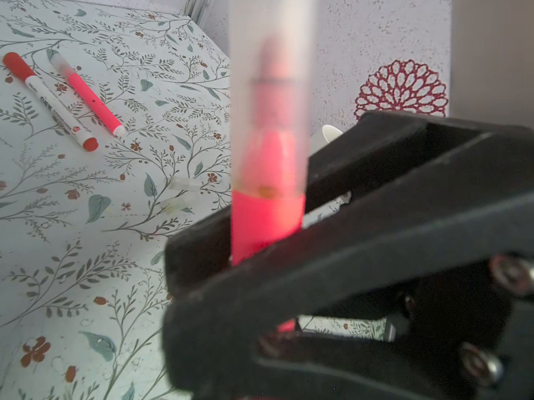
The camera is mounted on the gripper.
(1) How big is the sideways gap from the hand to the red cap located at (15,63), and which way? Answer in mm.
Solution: The lateral shift required before the jaws line up with the red cap located at (15,63) is 280 mm left.
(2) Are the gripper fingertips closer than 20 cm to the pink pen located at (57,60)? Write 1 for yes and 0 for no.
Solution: 0
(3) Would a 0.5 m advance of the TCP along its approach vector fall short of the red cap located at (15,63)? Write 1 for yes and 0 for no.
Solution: 0
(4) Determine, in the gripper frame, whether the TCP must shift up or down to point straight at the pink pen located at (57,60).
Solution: For pointing at the pink pen located at (57,60), the required vertical shift in the tool frame is up.
